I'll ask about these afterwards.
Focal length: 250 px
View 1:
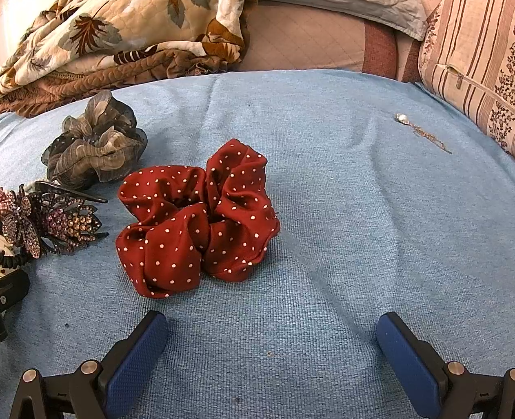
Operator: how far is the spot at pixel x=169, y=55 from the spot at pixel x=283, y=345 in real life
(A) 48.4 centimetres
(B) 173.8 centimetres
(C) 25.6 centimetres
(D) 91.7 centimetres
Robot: (A) 48.4 centimetres
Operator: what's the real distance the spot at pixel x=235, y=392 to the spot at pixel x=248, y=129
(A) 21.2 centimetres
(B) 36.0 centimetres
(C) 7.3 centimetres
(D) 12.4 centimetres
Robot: (A) 21.2 centimetres
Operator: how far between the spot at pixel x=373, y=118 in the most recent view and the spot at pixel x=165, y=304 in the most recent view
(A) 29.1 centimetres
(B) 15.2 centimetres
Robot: (A) 29.1 centimetres
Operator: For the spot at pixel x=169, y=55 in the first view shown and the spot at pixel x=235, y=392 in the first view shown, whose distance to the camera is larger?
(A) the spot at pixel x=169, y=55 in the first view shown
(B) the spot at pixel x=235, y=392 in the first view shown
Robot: (A) the spot at pixel x=169, y=55 in the first view shown
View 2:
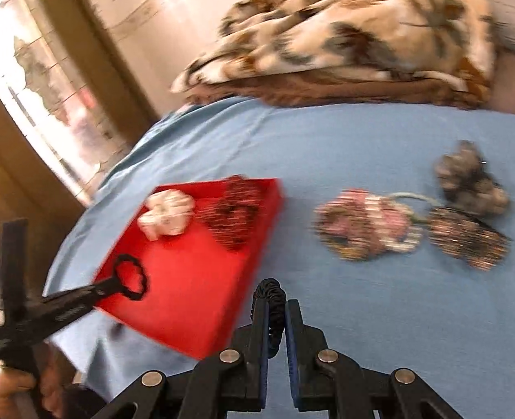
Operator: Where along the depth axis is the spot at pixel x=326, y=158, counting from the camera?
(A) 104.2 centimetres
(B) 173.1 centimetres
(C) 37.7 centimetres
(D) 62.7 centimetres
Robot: (C) 37.7 centimetres
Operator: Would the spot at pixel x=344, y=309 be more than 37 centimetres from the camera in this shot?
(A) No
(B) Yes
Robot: (A) No
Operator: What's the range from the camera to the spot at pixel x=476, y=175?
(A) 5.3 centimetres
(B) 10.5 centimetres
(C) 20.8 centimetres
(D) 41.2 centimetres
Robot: (C) 20.8 centimetres
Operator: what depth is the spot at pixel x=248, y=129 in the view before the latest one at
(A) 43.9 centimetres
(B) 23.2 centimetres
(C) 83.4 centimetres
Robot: (B) 23.2 centimetres
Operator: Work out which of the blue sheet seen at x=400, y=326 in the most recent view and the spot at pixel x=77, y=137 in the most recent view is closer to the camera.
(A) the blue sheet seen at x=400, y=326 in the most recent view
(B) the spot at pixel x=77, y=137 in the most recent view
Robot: (A) the blue sheet seen at x=400, y=326 in the most recent view
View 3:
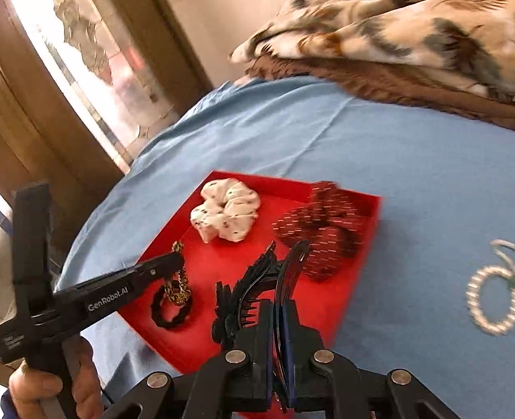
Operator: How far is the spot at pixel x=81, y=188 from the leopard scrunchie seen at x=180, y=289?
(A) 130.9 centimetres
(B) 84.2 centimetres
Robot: (B) 84.2 centimetres
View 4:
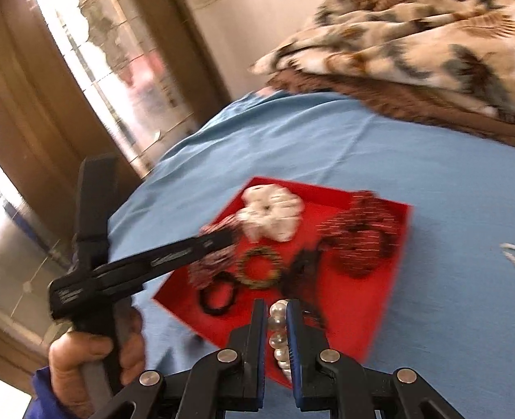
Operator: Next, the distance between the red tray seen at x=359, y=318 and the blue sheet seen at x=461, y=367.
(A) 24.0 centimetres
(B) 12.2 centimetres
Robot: (B) 12.2 centimetres
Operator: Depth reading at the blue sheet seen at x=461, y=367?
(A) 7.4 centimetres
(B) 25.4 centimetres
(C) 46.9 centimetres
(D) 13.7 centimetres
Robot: (D) 13.7 centimetres
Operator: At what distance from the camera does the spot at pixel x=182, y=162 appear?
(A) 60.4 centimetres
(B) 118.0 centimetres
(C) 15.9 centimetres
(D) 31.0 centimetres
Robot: (A) 60.4 centimetres
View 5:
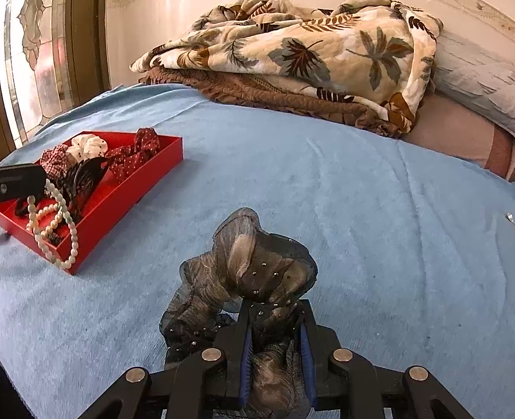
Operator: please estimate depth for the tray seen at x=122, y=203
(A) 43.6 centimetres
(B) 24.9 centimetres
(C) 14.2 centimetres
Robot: (B) 24.9 centimetres
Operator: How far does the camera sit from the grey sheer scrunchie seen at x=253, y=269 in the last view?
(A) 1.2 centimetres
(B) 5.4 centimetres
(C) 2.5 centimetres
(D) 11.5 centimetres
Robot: (D) 11.5 centimetres
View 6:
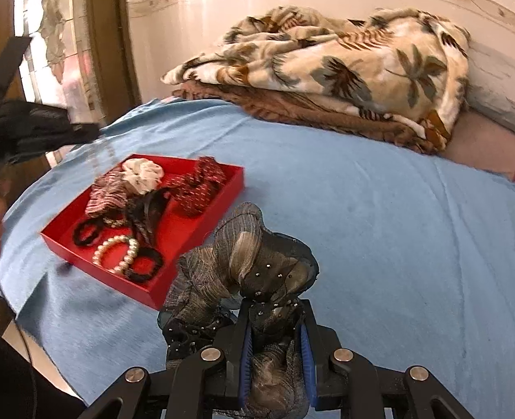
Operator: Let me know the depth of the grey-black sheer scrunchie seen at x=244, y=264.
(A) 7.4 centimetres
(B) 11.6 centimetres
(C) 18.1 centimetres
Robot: (B) 11.6 centimetres
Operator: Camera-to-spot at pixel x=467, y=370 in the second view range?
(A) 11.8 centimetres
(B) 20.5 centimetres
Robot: (A) 11.8 centimetres
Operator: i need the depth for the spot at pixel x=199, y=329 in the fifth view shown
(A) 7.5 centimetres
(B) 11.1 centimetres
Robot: (B) 11.1 centimetres
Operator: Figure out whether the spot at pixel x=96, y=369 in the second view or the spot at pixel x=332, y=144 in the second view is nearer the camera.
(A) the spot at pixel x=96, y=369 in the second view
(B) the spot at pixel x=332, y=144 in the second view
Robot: (A) the spot at pixel x=96, y=369 in the second view
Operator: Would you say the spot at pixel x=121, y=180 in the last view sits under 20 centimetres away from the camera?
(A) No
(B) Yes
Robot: (A) No
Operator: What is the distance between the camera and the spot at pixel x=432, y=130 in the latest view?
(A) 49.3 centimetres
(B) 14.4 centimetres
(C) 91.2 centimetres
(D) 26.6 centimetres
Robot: (A) 49.3 centimetres
